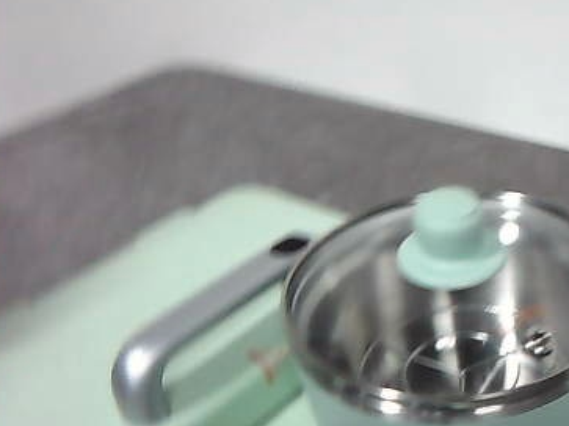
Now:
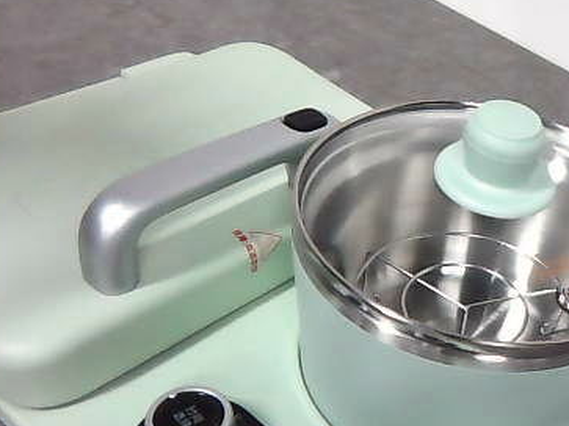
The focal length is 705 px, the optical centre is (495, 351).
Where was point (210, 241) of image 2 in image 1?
[228, 365]
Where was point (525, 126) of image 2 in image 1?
[463, 204]
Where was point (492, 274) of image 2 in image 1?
[482, 336]
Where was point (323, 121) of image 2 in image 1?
[306, 242]
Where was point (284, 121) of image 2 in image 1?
[272, 249]
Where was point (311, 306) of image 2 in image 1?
[320, 403]
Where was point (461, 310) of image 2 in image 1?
[460, 374]
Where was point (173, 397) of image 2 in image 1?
out of view
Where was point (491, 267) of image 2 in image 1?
[479, 329]
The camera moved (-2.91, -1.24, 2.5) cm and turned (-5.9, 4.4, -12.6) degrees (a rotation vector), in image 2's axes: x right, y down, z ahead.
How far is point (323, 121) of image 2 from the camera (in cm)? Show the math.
Same point in image 1: (306, 242)
Lens distortion: small
Without the rotation = (306, 242) rotated by (5.9, -4.4, 12.6) degrees = (280, 116)
Parallax in x = 280 - 323 = -43 px
Pixels from centre = 280 - 495 = -215 px
Depth = (focal length * move right - pixels from centre * move ahead) / parallax = (705 * (-2.91) - (-215) * 2.5) / (-43) = (-2051.55 - (-537.5)) / (-43) = -1514.05 / (-43) = 35.2 cm
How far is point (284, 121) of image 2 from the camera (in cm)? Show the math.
Same point in image 1: (272, 249)
Lens distortion: small
Without the rotation = (272, 249) rotated by (5.9, -4.4, 12.6) degrees = (243, 115)
Parallax in x = 243 - 284 = -41 px
Pixels from centre = 243 - 495 = -252 px
Depth = (focal length * move right - pixels from centre * move ahead) / parallax = (705 * (-2.91) - (-252) * 2.5) / (-41) = (-2051.55 - (-630)) / (-41) = -1421.55 / (-41) = 34.7 cm
